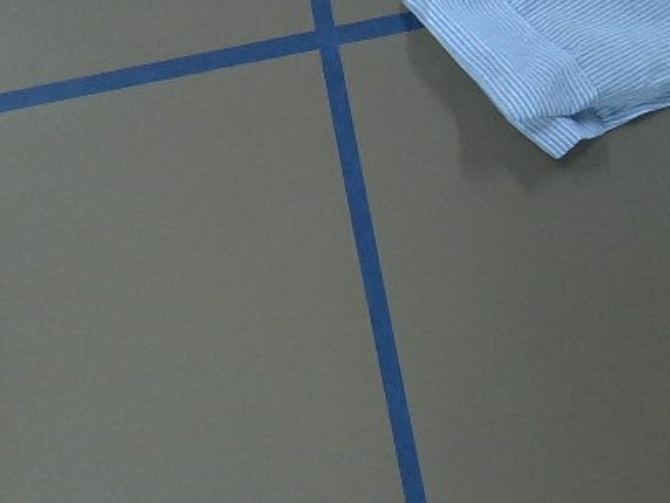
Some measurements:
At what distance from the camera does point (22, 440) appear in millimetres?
385
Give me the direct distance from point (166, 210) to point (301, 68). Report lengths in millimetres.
100
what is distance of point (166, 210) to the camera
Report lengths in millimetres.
388
